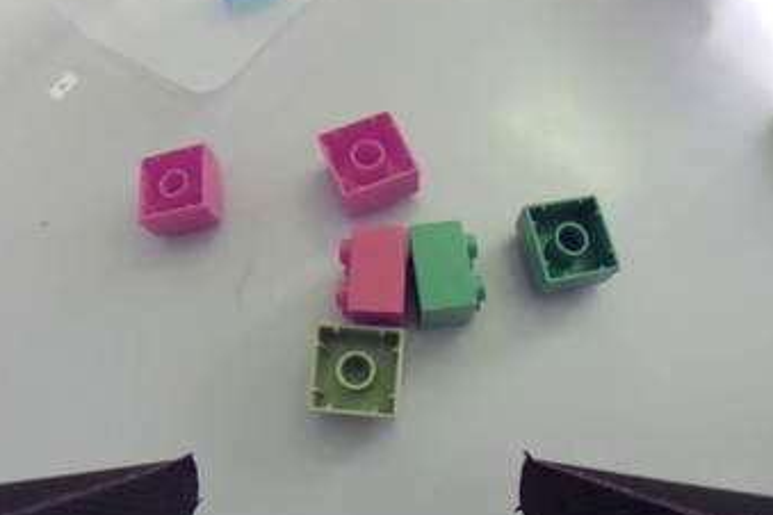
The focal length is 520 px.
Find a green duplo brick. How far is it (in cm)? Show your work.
Pixel: (441, 247)
Opposite edges: (413, 278), (471, 270)
Apparent span = sqrt((471 - 413)^2 + (278 - 270)^2) = 59 px
Real span: about 2.0 cm
Distance from the camera = focal length * real span / apparent span = 520 * 2.0 / 59 = 17.6 cm
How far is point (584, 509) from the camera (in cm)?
7.8
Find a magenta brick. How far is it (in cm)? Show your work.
Pixel: (365, 151)
Opposite edges: (334, 177), (406, 148)
Apparent span = sqrt((406 - 334)^2 + (177 - 148)^2) = 78 px
Real span: about 3.1 cm
Distance from the camera = focal length * real span / apparent span = 520 * 3.1 / 78 = 20.7 cm
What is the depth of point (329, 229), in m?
0.212
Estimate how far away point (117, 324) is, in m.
0.215
